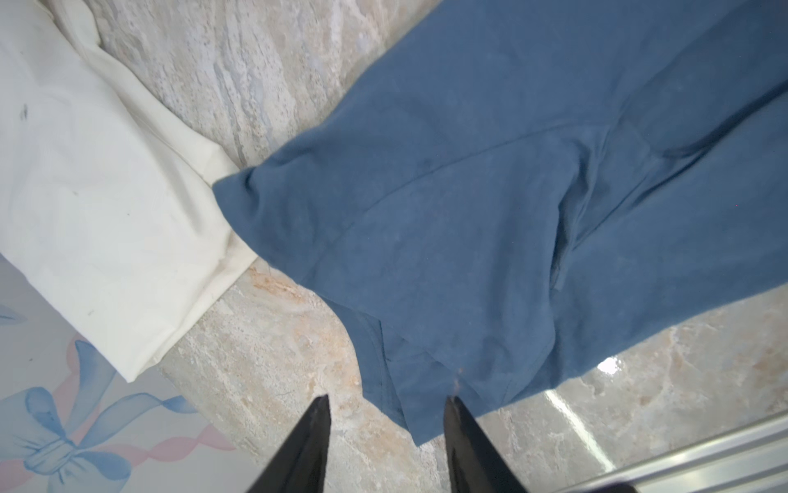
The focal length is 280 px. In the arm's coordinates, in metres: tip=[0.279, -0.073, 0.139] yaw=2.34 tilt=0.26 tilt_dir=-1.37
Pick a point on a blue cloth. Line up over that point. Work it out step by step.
Blue cloth: pixel (532, 196)
Spot straight below the gripper: (424, 267)
Offset right in the image ≈ 0.068 m
Offset up in the image ≈ 0.052 m
Image right, in the arm's axes = (cos(yaw), sin(yaw)) = (cos(2.34), sin(2.34)) = (-0.696, 0.718)
Image up, in the arm's axes = (-sin(yaw), cos(yaw)) = (-0.718, -0.696)
Move = offset right × image right + offset up × image up = 0.068 × (-0.696, 0.718) + 0.052 × (-0.718, -0.696) = (-0.085, 0.013) m
Goal = tip + move = (0.279, -0.073) + (-0.085, 0.013) = (0.194, -0.060) m
Distance to move = √((-0.085)² + 0.013²) = 0.086 m
Lined up before the move (within 0.02 m)? 0.086 ≥ 0.02, so no
